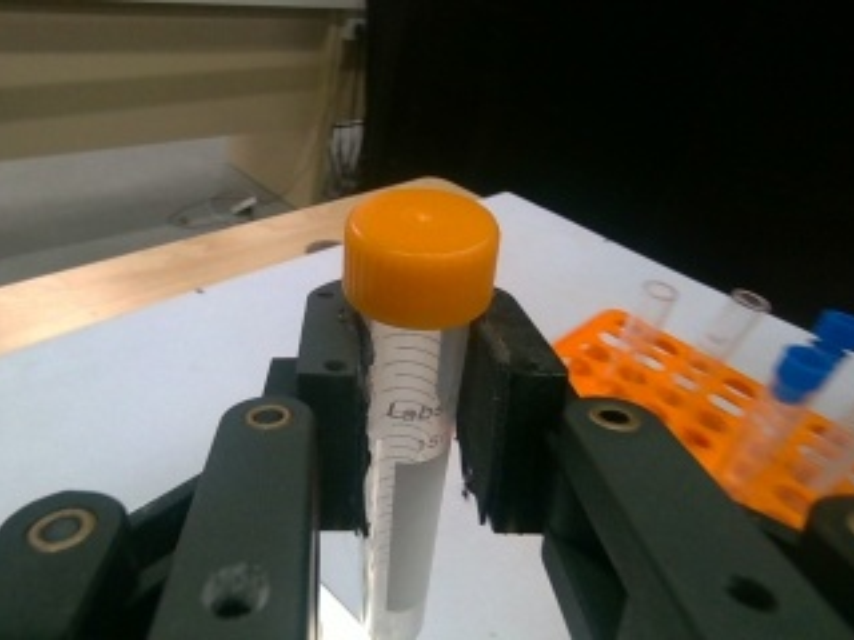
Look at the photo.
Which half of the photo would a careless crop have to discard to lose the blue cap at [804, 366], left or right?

right

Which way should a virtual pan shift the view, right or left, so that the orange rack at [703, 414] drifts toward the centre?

right

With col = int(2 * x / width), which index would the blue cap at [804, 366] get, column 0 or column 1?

column 1

